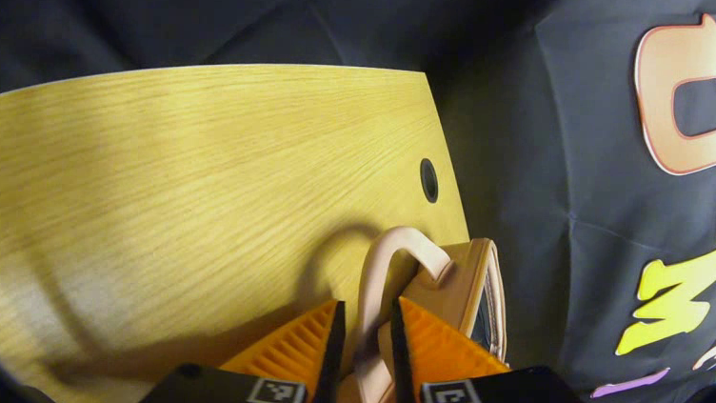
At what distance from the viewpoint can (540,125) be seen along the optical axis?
35.0 cm

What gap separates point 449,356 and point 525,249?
0.435 metres

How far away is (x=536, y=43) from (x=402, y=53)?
0.195m

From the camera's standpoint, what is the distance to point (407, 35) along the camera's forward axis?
0.365 meters

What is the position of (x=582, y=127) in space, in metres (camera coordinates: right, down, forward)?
(0.313, -0.110, 0.324)

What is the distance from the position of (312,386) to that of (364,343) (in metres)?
0.058

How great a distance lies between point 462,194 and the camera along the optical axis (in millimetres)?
450

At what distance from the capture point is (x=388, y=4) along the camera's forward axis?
0.342 meters

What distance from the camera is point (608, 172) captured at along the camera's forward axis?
0.333 metres

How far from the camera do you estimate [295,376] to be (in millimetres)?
80

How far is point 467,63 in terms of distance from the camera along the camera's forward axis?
1.158 feet

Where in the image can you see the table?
(153, 177)

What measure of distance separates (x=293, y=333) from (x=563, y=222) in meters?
0.455

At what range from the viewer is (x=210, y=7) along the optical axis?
0.268 m

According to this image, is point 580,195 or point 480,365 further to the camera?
point 580,195

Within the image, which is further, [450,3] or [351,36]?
[351,36]

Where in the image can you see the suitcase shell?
(482,283)

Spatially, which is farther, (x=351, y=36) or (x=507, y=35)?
(x=351, y=36)

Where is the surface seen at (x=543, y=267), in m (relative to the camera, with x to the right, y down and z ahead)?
(0.319, 0.140, 0.447)
